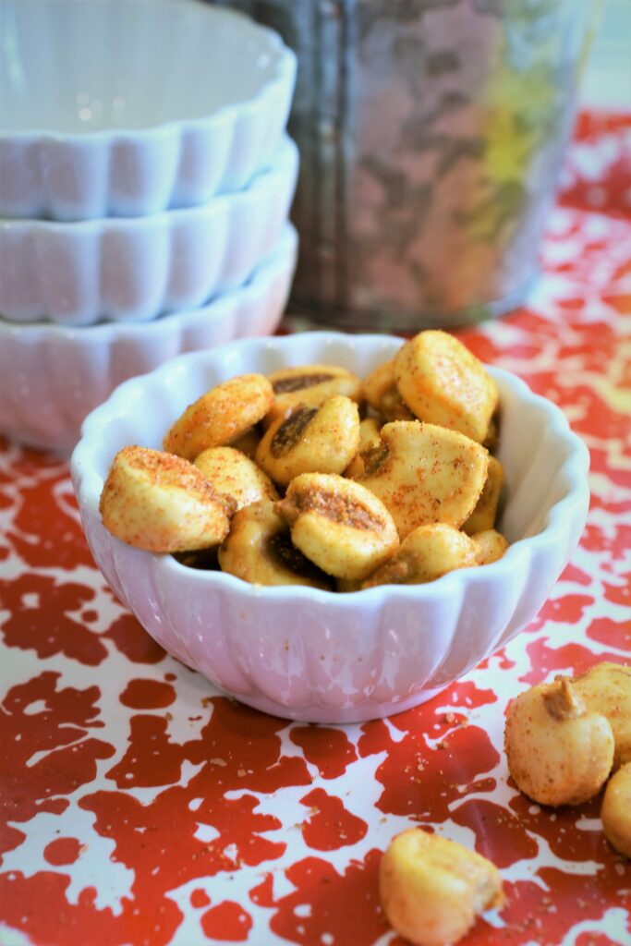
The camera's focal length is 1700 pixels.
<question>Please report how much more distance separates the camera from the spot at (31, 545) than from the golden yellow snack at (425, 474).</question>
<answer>4.6 cm</answer>
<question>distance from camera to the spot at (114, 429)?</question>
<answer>27.0 cm</answer>
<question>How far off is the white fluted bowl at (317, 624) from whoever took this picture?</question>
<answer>23.0 cm</answer>
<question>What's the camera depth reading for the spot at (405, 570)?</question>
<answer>23.6 cm</answer>
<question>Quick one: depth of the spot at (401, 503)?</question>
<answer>25.3 cm</answer>
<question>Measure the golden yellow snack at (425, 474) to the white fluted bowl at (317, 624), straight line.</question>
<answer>3.5 cm</answer>
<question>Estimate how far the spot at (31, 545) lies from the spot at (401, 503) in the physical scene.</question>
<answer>7.8 cm</answer>
